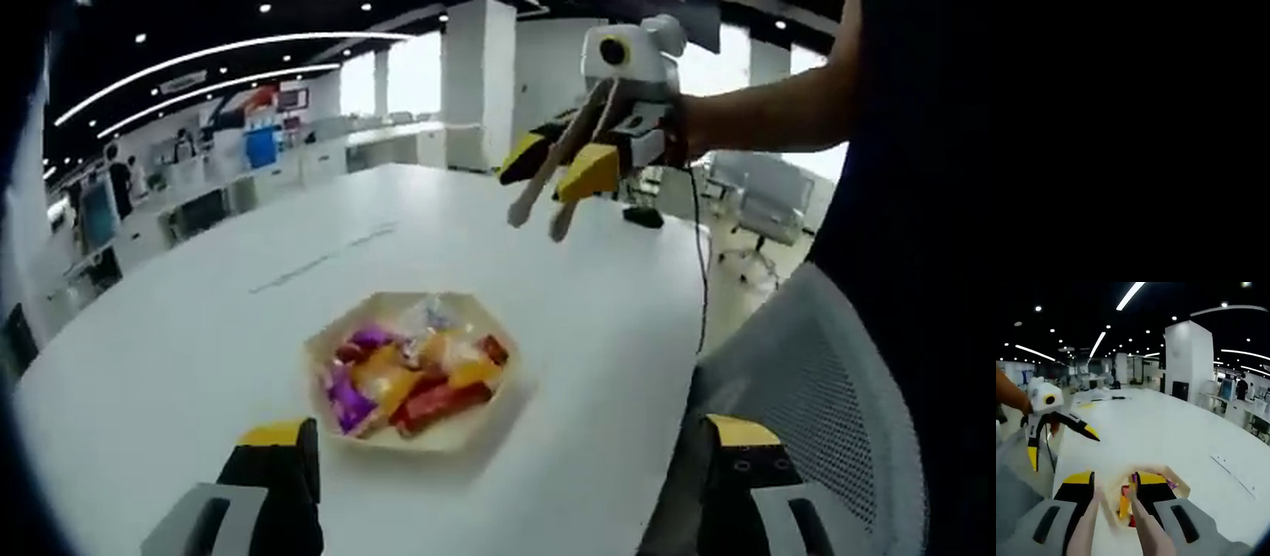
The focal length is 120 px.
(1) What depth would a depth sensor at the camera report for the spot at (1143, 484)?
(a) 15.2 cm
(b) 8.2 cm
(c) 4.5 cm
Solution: (b)
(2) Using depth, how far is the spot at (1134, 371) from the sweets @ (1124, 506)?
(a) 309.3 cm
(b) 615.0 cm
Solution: (b)
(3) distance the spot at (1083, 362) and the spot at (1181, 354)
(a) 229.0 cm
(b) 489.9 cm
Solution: (b)
